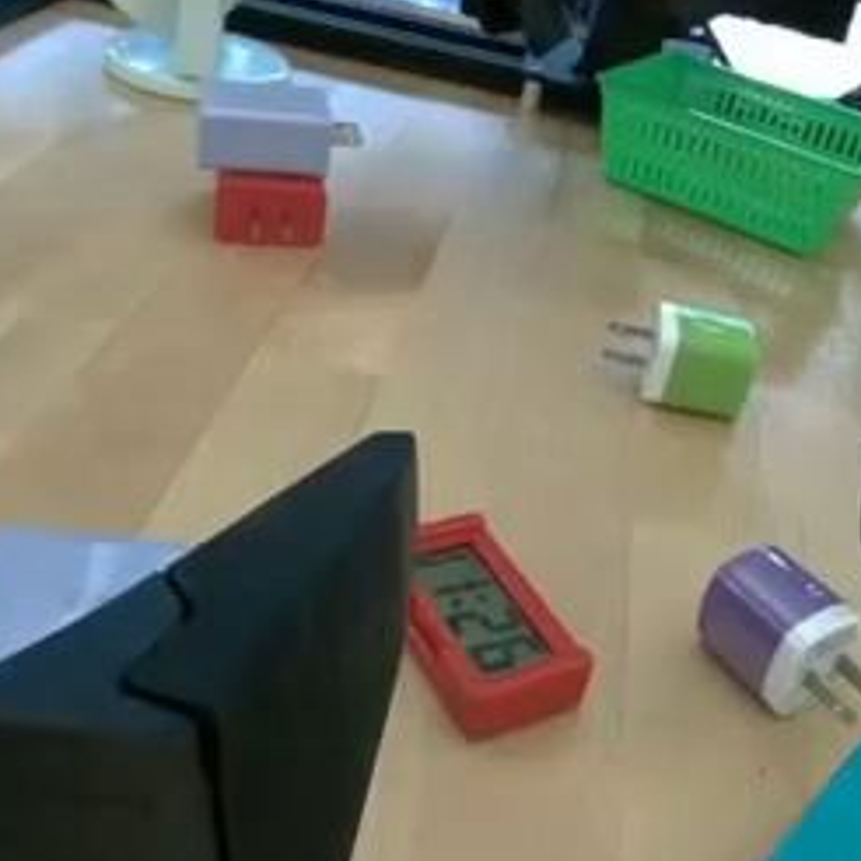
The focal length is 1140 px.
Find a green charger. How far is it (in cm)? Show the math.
Location: (698, 369)
Opposite edges: (671, 404), (693, 308)
Span in pixels = sqrt((693 - 671)**2 + (404 - 308)**2) = 98 px
True span ~ 3.7 cm
Depth = focal length * true span / span in pixels = 1140 * 3.7 / 98 = 43.0 cm
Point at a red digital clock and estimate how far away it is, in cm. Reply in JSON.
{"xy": [502, 659], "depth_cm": 28.8}
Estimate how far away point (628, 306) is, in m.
0.507
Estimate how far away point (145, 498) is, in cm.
33.2
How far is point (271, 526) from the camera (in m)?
0.083
